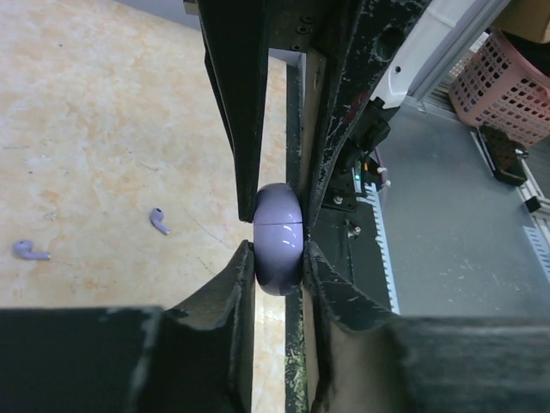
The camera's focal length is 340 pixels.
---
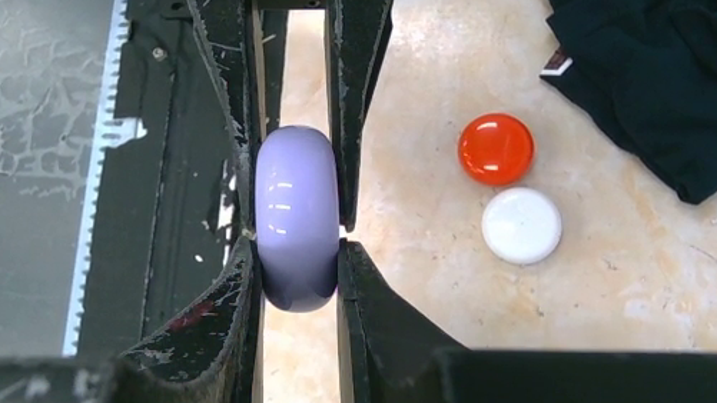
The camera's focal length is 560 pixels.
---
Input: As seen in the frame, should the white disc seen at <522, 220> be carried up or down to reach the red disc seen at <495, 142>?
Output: Up.
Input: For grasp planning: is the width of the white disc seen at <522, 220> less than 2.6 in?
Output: Yes.
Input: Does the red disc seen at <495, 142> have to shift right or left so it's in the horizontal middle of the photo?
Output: Left.
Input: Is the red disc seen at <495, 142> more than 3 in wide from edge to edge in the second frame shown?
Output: No.
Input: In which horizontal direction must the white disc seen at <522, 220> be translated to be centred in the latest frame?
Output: Left.
